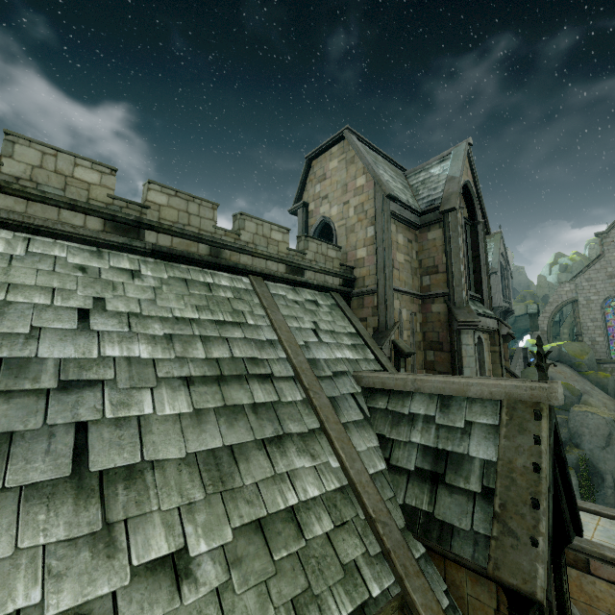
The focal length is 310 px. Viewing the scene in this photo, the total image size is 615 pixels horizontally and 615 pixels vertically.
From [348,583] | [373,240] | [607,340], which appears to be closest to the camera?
[348,583]

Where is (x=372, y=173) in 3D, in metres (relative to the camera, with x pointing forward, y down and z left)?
(13.98, -6.09, -2.95)

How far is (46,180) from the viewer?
7.39 m

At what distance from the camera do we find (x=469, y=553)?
5668 mm

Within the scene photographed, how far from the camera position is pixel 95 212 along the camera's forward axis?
792 cm

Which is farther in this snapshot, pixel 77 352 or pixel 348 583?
pixel 77 352

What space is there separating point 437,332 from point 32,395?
13.9 m

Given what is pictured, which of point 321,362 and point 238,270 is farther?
point 238,270

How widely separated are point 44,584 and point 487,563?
6.46 m

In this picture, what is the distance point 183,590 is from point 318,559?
222 centimetres

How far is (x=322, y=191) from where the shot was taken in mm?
17125

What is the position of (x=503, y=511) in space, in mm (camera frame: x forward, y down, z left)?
(5555, 3689, -3532)

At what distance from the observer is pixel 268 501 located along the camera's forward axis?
18.0ft

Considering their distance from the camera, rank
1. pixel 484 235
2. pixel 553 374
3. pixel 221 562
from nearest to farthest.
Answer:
pixel 221 562
pixel 484 235
pixel 553 374

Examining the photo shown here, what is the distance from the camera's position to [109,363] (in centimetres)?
586

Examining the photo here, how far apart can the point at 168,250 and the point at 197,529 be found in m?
7.15

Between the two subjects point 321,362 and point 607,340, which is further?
point 607,340

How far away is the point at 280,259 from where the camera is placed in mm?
11711

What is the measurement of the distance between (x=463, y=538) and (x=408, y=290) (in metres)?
9.85

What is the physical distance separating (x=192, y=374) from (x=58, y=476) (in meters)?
2.75

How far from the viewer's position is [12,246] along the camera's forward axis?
6.71 meters

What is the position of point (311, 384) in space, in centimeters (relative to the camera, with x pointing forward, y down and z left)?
(824, 207, -12)

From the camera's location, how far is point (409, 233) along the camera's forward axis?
1505 centimetres
